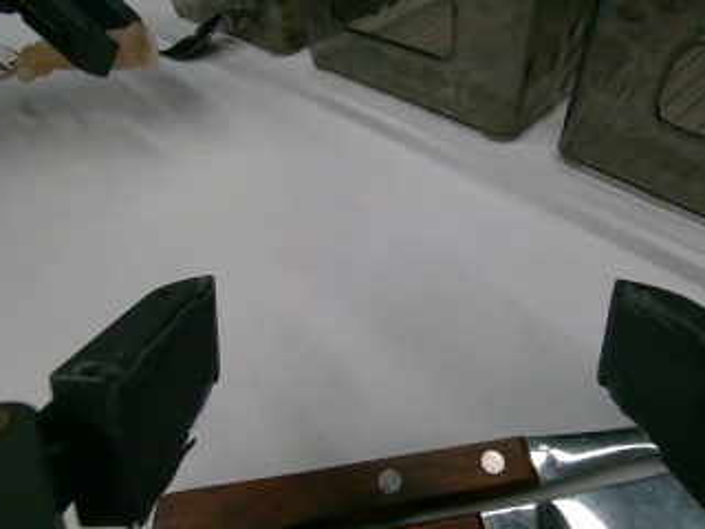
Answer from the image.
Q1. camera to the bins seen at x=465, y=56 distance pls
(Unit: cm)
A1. 21.4cm.

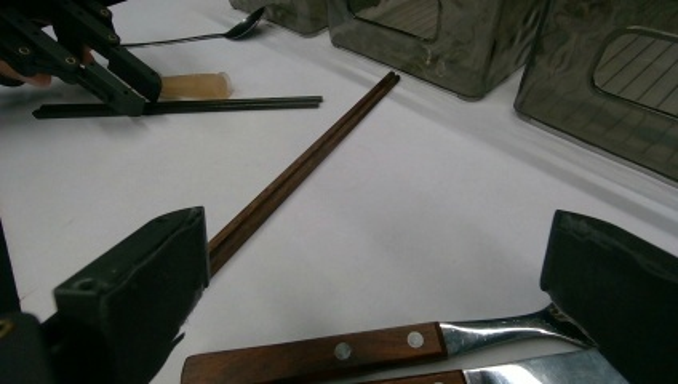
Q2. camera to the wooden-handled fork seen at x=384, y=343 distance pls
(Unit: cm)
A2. 12.7cm.

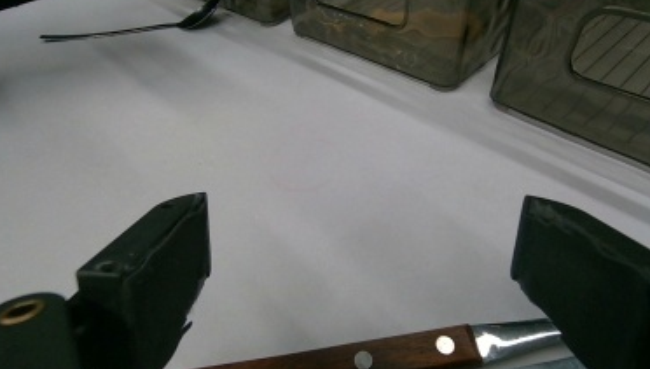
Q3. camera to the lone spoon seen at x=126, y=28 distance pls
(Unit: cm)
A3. 35.8cm.

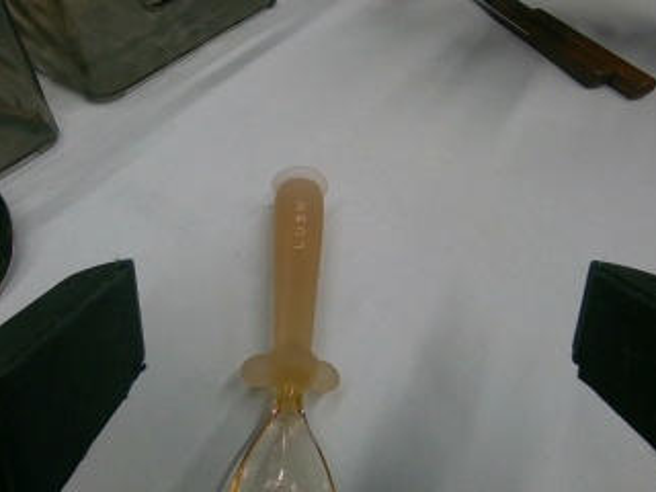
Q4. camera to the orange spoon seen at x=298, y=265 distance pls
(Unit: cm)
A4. 13.9cm.

